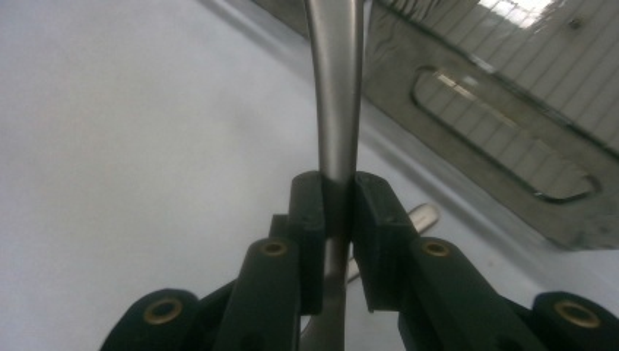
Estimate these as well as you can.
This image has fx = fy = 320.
* **sensor-to-point (397, 50) distance (centimetres):** 14
* **distance camera to point (380, 79) (centimetres):** 17
* **straight-line distance point (491, 88) to point (219, 310) (centimetres):** 12
* **camera-nearest of point (491, 88) and point (340, 32):** point (340, 32)
* **range to point (202, 95) (centimetres):** 21
* **point (219, 310) observed depth (centimetres):** 6
* **point (75, 173) observed depth (centimetres):** 20
